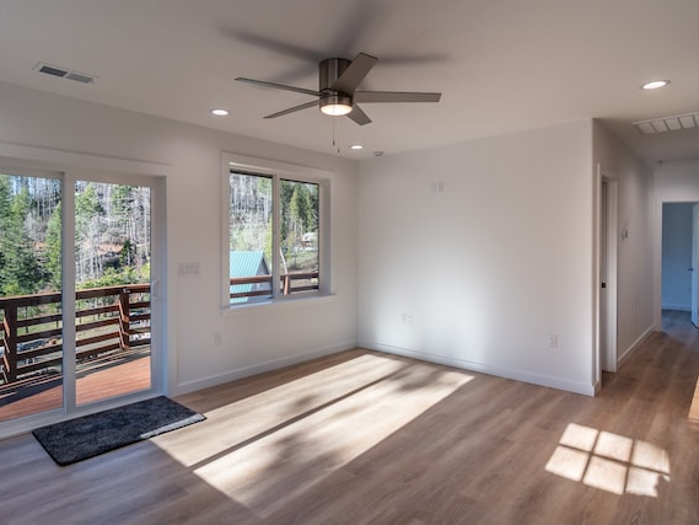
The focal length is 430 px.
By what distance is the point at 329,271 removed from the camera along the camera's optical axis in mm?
5499

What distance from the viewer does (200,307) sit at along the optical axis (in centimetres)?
409

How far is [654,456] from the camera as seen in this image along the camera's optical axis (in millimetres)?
2882

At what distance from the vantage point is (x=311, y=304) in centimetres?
520

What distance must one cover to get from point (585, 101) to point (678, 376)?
10.2ft

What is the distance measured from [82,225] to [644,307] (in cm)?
702

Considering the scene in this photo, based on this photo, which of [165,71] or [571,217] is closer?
[165,71]

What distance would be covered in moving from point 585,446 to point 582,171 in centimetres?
236

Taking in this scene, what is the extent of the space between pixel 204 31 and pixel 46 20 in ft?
2.50

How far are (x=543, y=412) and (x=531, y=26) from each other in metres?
2.88

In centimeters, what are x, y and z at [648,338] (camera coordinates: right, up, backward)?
(423, -108, -630)

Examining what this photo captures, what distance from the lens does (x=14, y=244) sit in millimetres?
3127

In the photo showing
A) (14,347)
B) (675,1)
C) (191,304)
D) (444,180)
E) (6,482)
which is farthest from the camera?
(444,180)

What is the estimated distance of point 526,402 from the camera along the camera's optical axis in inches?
151

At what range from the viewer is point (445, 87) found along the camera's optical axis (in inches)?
123

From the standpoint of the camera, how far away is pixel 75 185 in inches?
134

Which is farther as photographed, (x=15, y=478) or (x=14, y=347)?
(x=14, y=347)

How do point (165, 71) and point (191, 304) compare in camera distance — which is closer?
point (165, 71)

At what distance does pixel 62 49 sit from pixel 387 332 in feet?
14.2

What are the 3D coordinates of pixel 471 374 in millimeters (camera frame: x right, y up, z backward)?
(1287, -1187, -4655)

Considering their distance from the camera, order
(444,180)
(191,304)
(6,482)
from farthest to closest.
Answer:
1. (444,180)
2. (191,304)
3. (6,482)

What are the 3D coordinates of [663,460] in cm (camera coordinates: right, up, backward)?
(200, -126, -283)

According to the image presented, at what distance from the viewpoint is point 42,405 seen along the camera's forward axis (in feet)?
10.8
